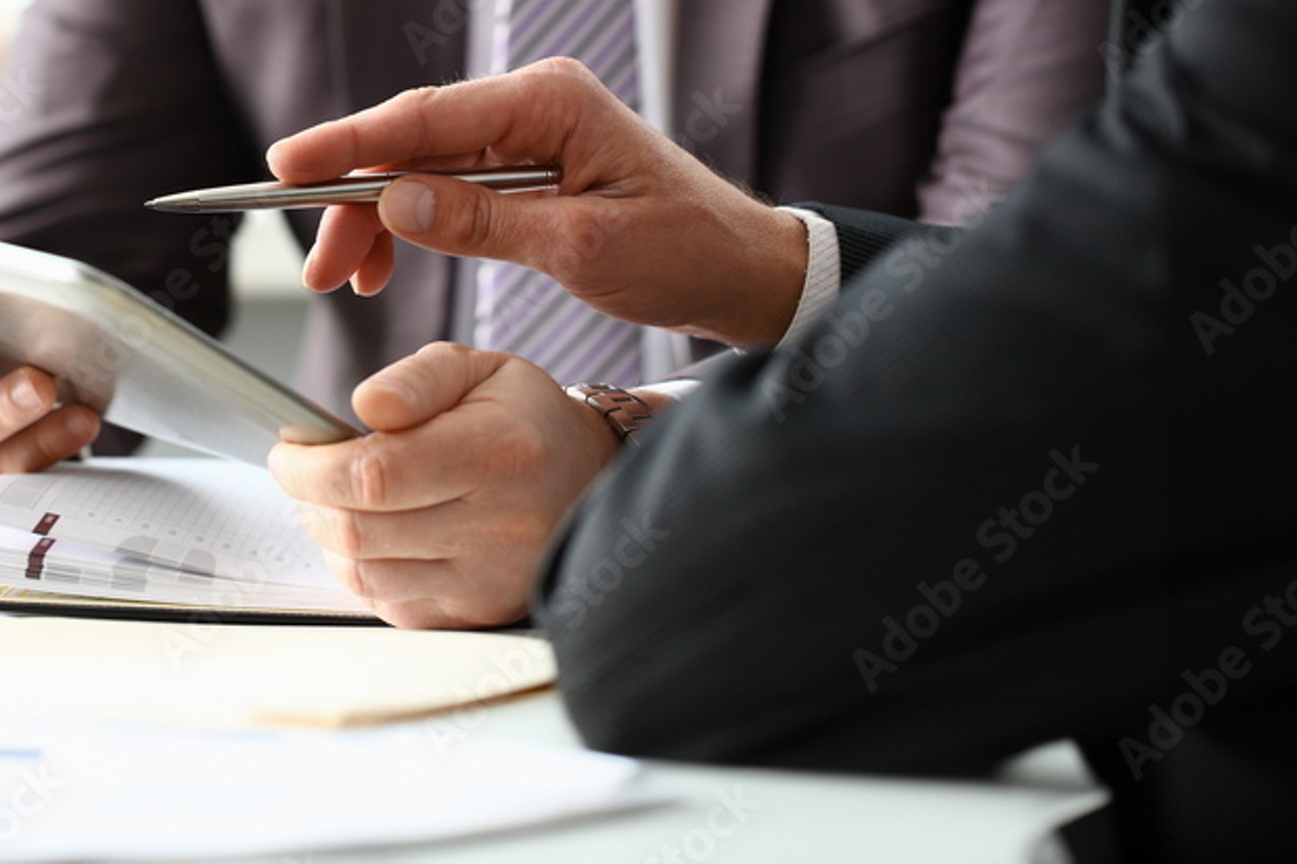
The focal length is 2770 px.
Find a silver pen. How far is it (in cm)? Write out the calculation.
Pixel: (356, 187)
Opposite edges: (147, 203), (561, 170)
Size in pixels = √((561 - 147)² + (203 - 170)²) = 415 px
Actual size ≈ 13.2 cm
Depth = focal length · actual size / size in pixels = 2770 · 13.2 / 415 = 88.1 cm
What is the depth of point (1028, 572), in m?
0.687
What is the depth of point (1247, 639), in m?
0.693
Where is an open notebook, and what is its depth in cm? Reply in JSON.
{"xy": [149, 544], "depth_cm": 87.9}
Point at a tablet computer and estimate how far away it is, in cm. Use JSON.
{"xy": [36, 321], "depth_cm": 84.7}
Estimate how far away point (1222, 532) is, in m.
0.686
